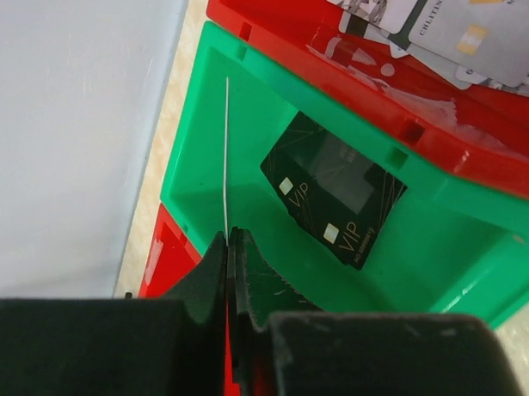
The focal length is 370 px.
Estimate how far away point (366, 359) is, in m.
0.031
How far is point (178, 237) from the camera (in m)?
0.243
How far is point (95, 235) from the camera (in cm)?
52.5
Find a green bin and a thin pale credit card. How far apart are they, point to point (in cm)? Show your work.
Green bin: pixel (463, 247), depth ≈ 17.8 cm
Thin pale credit card: pixel (488, 24), depth ≈ 15.4 cm
Difference across the image ≈ 9.8 cm
Depth difference = 17.8 − 15.4 = 2.4 cm
Distance = √(difference across the image² + depth difference²) = √(9.8² + 2.4²) = 10.1 cm
